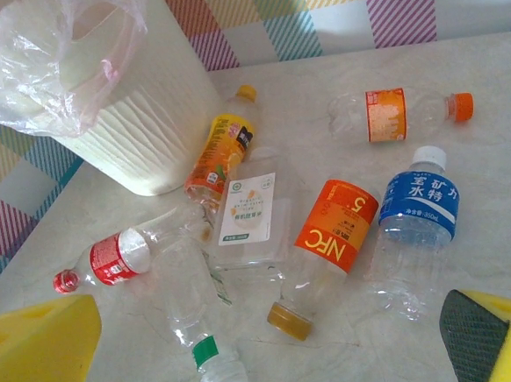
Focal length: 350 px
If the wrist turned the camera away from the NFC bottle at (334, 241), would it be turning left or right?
left
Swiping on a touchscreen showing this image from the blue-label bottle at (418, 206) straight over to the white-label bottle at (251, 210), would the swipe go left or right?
left
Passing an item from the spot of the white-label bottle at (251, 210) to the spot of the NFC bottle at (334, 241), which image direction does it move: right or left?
right
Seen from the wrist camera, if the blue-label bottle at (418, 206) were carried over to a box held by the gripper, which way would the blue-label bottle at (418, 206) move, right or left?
left
